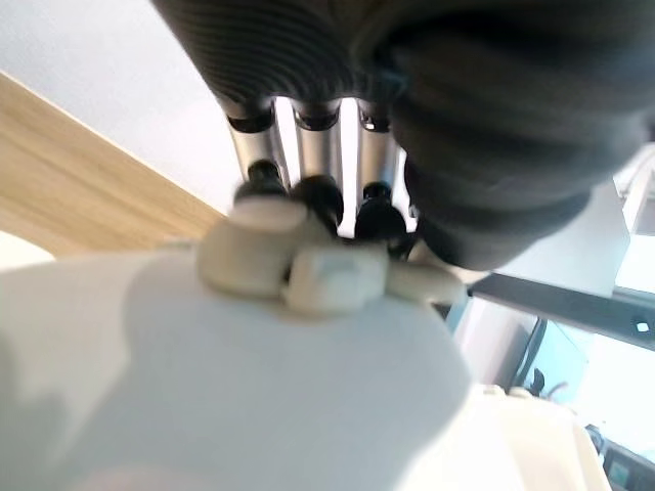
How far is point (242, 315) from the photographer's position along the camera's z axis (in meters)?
0.078

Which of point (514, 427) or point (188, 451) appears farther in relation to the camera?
point (514, 427)

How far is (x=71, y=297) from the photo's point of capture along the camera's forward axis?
8.1 cm

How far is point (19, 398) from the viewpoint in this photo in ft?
0.214

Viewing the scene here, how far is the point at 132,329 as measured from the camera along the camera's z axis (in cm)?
7.4

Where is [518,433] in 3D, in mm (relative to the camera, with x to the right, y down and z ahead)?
(86, 85, 145)

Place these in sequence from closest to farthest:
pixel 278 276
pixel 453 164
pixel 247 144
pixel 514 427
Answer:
1. pixel 453 164
2. pixel 278 276
3. pixel 247 144
4. pixel 514 427

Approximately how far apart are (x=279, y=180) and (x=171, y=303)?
0.059 meters

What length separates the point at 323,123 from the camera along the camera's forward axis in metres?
0.101

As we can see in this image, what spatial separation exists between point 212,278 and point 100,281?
34mm

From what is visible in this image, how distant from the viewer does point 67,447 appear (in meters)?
0.062

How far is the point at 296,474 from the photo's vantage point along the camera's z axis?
0.065 m

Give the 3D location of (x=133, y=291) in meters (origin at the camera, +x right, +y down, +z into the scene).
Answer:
(-0.054, 0.010, 0.082)

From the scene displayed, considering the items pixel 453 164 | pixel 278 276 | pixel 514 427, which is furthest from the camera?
pixel 514 427

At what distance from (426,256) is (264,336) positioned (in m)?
0.049

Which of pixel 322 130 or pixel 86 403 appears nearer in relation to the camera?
pixel 86 403

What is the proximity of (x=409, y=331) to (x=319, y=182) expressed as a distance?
0.209 feet

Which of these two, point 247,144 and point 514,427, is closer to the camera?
point 247,144

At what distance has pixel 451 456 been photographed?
0.082 meters

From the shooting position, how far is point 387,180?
116 mm

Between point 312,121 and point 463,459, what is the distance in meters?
0.112

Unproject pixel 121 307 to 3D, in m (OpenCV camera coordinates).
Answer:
(-0.055, 0.013, 0.078)
